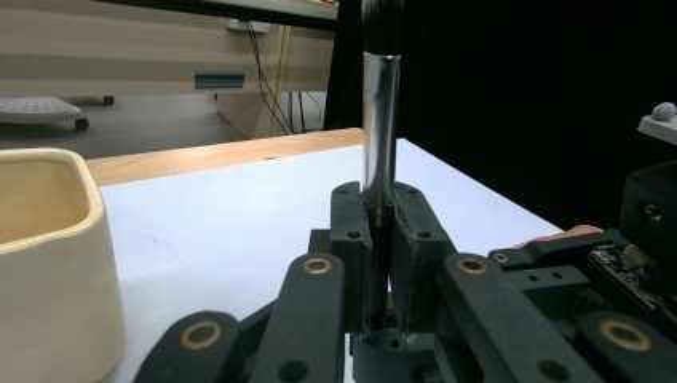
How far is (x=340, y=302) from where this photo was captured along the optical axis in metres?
0.06

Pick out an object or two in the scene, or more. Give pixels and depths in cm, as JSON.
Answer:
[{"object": "cream square plastic cup", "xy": [48, 264], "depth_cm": 13.7}]

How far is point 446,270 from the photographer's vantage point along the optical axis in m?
0.07

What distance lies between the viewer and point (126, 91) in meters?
1.26

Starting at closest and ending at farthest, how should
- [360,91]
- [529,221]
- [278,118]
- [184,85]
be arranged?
[529,221] → [184,85] → [360,91] → [278,118]

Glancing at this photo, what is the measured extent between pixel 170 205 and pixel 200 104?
6.578 ft

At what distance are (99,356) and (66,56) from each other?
127.3 cm

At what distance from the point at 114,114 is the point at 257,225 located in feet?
6.14

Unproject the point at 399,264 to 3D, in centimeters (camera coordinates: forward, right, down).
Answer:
(8.7, 1.5, 1.8)

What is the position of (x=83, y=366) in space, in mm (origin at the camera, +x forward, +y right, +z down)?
(178, -132, 91)

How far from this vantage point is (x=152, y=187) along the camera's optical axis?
35.3 cm

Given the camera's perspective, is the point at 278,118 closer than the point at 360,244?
No

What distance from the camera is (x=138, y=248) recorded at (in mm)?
282

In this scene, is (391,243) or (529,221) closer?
(391,243)

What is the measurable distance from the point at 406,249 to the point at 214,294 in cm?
21.8

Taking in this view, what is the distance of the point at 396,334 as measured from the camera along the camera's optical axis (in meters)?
0.11

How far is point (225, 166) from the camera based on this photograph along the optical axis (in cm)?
41.7

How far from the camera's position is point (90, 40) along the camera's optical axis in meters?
1.10
